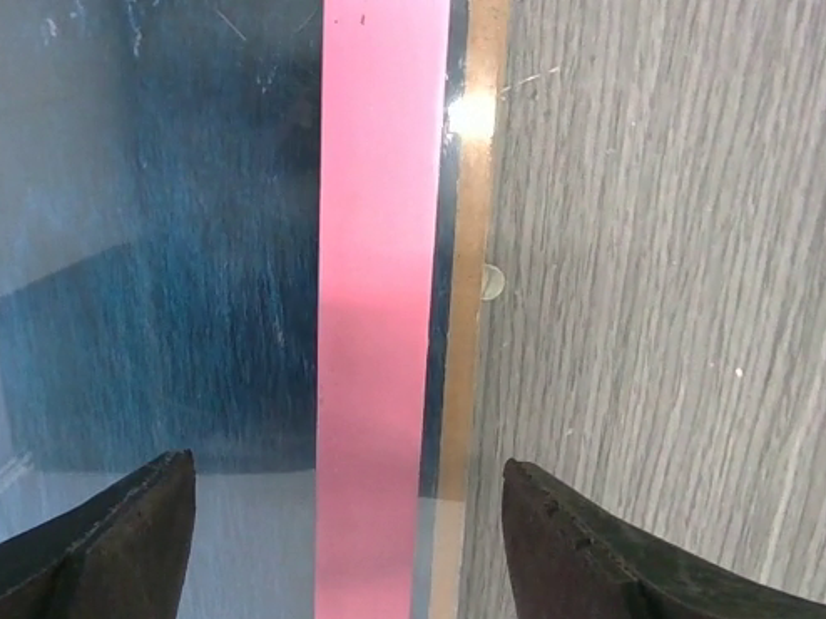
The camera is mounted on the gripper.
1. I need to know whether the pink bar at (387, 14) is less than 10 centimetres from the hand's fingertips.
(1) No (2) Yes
2
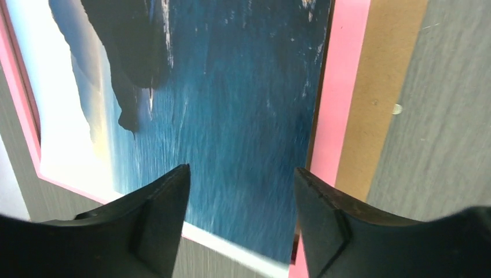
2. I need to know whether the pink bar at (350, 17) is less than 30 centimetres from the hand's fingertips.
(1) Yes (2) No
1
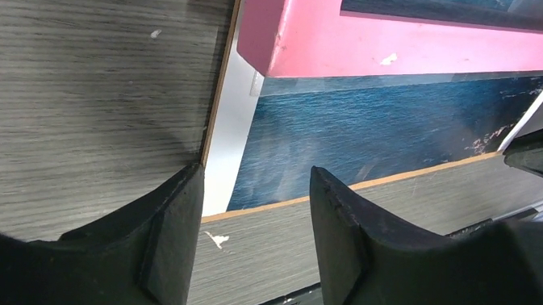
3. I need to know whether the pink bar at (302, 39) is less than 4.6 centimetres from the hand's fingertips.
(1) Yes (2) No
2
